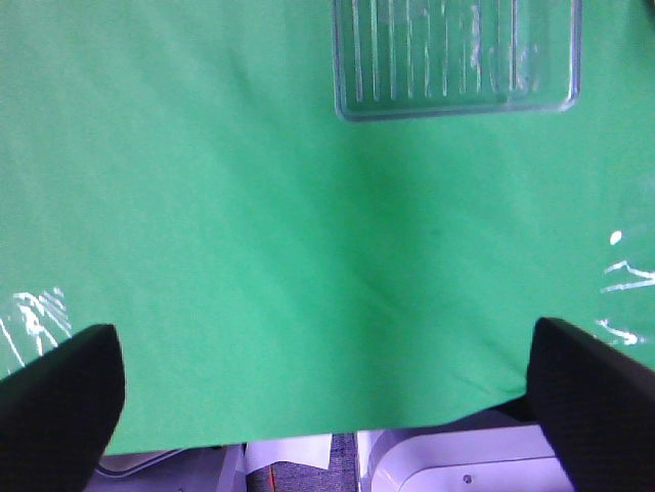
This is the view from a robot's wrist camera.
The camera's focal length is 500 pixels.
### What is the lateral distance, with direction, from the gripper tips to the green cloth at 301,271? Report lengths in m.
left by 0.013 m

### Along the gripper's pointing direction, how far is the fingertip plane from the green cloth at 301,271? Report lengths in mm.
207 mm

